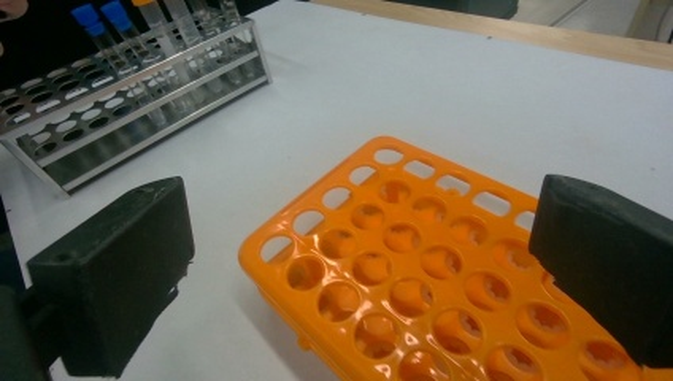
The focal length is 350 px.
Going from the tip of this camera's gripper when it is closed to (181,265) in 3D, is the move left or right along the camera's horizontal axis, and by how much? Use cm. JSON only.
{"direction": "left", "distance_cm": 4.5}

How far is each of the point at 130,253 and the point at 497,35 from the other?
1.646 ft

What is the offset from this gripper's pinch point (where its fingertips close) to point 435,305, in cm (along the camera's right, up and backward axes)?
(3.3, -4.1, -3.0)

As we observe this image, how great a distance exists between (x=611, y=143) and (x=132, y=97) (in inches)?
16.45

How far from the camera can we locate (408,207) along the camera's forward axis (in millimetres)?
181

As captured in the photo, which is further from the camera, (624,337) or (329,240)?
(329,240)

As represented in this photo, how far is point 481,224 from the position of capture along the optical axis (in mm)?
167

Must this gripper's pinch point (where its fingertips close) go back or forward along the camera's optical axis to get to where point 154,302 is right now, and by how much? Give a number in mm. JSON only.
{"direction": "back", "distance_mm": 42}

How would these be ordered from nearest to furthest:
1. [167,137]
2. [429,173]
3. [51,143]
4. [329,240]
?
[329,240] < [429,173] < [51,143] < [167,137]

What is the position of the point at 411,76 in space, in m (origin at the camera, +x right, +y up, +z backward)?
(0.081, 0.121, -0.368)

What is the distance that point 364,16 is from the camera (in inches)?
20.23

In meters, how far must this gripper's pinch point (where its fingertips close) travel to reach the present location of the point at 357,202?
0.077

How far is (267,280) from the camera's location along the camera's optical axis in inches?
6.51

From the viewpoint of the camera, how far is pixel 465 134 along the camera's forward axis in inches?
11.45

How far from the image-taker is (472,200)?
17.8 cm

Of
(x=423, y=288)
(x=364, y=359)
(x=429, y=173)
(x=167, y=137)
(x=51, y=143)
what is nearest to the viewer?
(x=364, y=359)

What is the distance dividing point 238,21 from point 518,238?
33.7 centimetres

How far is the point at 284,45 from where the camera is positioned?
48.0 cm

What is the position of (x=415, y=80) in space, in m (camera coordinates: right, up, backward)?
(0.084, 0.116, -0.364)

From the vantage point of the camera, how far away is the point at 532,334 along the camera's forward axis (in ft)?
0.425

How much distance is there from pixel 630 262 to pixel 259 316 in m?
0.184

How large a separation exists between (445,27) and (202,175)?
0.394m

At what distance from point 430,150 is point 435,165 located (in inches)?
3.49

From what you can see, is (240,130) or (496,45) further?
(496,45)

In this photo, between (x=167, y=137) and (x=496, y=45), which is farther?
(x=496, y=45)

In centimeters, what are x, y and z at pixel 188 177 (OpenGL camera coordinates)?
(-13.2, 1.2, -30.8)

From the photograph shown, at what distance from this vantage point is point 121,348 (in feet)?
0.203
